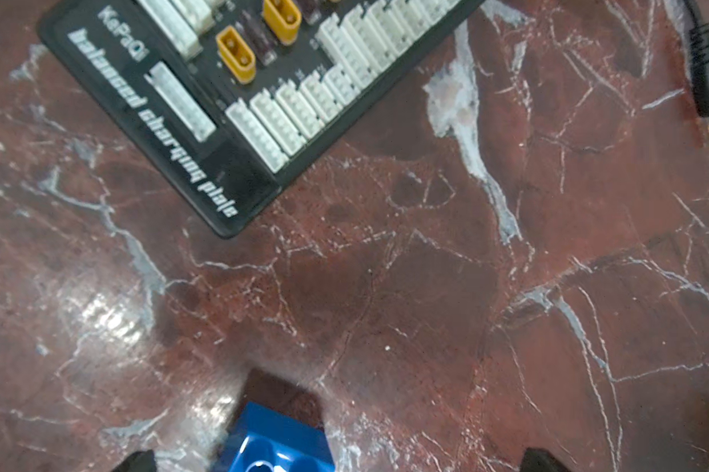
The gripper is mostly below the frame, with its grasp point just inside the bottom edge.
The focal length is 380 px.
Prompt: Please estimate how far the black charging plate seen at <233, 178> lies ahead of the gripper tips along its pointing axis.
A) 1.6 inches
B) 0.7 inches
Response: A

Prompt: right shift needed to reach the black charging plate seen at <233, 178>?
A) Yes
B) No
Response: B

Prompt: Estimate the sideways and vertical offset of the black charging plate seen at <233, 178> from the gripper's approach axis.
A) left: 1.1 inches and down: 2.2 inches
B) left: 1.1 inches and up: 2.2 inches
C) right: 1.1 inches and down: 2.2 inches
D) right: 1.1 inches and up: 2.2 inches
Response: B

